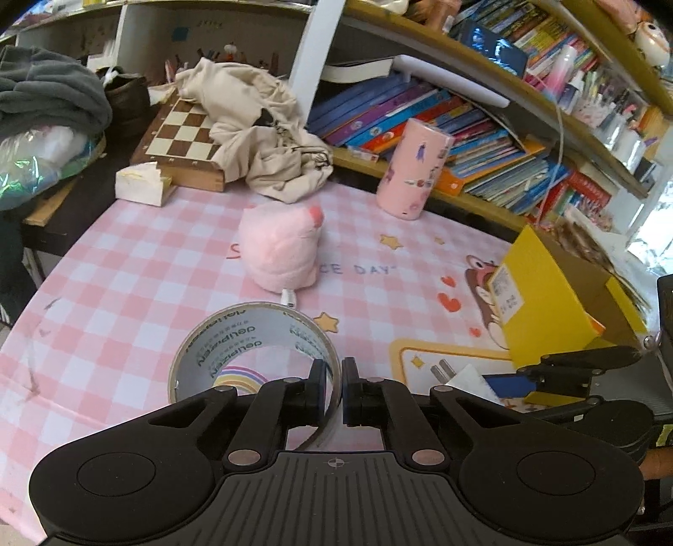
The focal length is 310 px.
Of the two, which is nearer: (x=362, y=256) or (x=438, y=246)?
(x=362, y=256)

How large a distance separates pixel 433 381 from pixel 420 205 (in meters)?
0.33

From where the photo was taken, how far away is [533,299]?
1.102 ft

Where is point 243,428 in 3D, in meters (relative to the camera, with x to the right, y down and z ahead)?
(-0.023, 0.034, 0.069)

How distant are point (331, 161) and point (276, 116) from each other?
13.1cm

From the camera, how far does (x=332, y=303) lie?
32.3 cm

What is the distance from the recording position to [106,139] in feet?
1.13

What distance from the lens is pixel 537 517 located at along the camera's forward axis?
0.04 meters

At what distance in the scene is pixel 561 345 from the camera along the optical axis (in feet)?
0.88

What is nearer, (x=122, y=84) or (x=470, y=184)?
(x=122, y=84)

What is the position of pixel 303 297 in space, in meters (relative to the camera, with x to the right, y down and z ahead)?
(-0.035, 0.007, 0.317)

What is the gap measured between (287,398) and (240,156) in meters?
0.38

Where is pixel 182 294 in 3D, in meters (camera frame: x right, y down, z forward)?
(-0.145, 0.004, 0.270)

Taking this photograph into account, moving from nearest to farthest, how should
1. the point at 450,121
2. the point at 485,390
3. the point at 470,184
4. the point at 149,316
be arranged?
the point at 485,390
the point at 149,316
the point at 450,121
the point at 470,184

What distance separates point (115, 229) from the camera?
299 mm

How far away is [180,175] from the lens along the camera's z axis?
1.242 feet

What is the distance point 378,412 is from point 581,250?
751 mm

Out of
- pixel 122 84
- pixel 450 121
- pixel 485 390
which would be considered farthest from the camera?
pixel 450 121

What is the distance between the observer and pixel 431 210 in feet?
2.05

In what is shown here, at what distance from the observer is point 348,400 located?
9.9 centimetres

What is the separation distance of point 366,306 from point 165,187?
29.6cm

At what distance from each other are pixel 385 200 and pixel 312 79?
0.796 ft

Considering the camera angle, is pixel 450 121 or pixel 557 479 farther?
pixel 450 121
